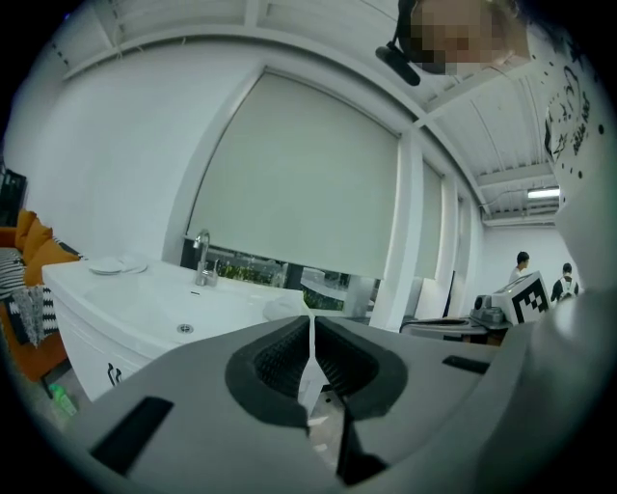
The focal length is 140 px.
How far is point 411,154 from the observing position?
113.6cm

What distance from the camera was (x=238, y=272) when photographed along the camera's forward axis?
137.3 centimetres

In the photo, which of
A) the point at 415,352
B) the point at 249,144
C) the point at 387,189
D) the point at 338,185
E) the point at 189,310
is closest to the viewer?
the point at 415,352

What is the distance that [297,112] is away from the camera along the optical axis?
0.903 metres

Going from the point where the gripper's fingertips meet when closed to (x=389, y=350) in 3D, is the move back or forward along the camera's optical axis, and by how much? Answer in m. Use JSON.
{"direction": "back", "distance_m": 0.061}

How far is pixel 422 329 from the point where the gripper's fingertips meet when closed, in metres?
0.134

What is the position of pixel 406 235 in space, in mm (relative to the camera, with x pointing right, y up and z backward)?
(800, 75, -1095)

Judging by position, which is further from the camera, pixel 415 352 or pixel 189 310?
pixel 189 310

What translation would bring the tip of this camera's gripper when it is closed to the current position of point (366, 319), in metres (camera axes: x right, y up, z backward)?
(0.599, -0.765, -1.316)

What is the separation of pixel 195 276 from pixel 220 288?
0.447ft

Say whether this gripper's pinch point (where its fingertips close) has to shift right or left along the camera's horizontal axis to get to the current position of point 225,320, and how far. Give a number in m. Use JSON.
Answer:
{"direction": "left", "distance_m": 0.303}

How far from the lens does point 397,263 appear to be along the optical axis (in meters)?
1.116

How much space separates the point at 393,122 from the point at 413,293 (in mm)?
2091

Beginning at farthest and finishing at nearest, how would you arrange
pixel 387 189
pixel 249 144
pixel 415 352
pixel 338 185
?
1. pixel 387 189
2. pixel 338 185
3. pixel 249 144
4. pixel 415 352

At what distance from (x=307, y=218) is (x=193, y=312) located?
794 mm

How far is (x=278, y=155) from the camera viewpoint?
87.7 cm

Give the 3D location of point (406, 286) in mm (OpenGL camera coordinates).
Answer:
(816, -355, -1094)

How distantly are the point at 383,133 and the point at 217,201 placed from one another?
1636 mm

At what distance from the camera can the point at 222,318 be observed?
42.7cm

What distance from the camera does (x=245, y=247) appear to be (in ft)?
2.756

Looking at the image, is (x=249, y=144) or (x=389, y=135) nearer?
(x=249, y=144)

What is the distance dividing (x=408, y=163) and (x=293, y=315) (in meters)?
1.609

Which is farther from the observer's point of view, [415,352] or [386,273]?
[386,273]

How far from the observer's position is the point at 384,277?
3.939 feet

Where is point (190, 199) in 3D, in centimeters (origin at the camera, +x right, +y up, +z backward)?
(-71.1, 26.9, -69.3)

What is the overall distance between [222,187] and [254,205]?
0.235 metres

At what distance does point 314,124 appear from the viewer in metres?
0.953
